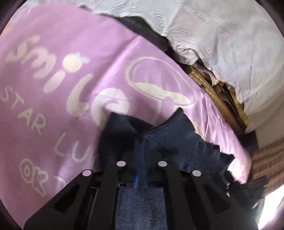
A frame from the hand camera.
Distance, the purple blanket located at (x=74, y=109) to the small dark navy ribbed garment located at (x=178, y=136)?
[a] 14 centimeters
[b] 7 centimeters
[a] 14 centimeters
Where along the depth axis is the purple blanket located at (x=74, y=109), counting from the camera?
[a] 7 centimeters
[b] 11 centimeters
[b] 11 centimeters
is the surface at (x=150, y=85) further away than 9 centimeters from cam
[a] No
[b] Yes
[b] Yes
